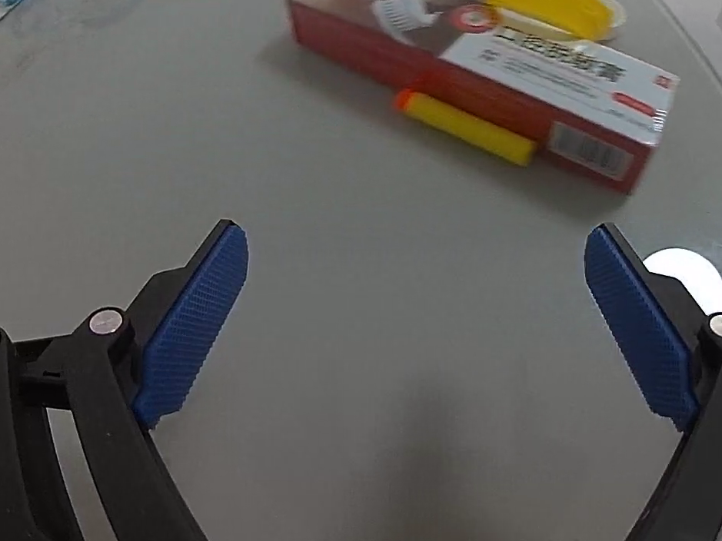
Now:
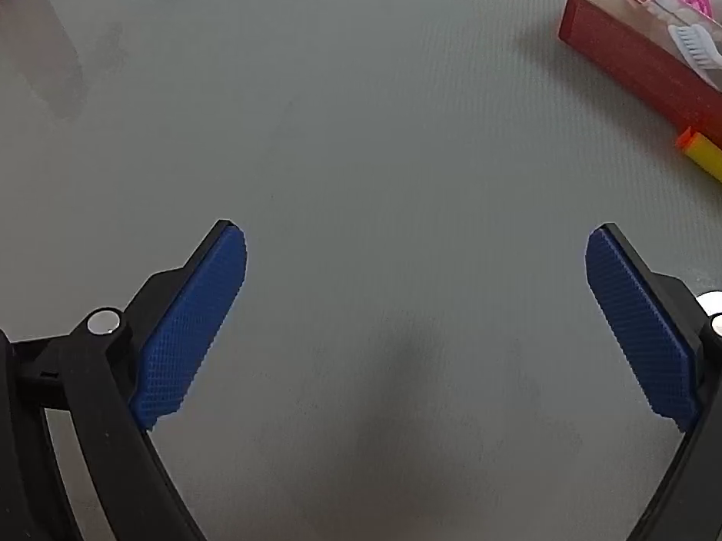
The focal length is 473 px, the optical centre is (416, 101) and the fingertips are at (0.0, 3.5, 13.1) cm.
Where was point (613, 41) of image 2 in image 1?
[329, 31]
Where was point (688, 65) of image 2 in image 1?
[386, 32]
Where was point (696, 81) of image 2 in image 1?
[396, 45]
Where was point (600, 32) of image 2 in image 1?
[317, 27]
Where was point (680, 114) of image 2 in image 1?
[401, 80]
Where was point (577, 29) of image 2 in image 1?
[304, 30]
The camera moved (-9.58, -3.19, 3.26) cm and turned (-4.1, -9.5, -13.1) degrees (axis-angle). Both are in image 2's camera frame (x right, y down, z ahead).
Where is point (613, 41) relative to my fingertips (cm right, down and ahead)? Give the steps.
Same point in image 1: (329, 31)
Lens distortion: too large to triangulate
Depth by eye ≈ 23.1 cm
Right of the camera ≈ 10.3 cm
Down from the camera ≈ -3.2 cm
Offset = (right, down, depth) - fingertips = (10.3, -3.2, 23.1) - (0.0, 3.5, 13.1) = (10.3, -6.7, 10.0) cm
Between the fingers? no
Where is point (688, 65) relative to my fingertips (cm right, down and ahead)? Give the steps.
Same point in image 1: (386, 32)
Lens distortion: too large to triangulate
Depth by eye ≈ 19.8 cm
Right of the camera ≈ 12.9 cm
Down from the camera ≈ -1.7 cm
Offset = (right, down, depth) - fingertips = (12.9, -1.7, 19.8) - (0.0, 3.5, 13.1) = (12.9, -5.2, 6.7) cm
Between the fingers? no
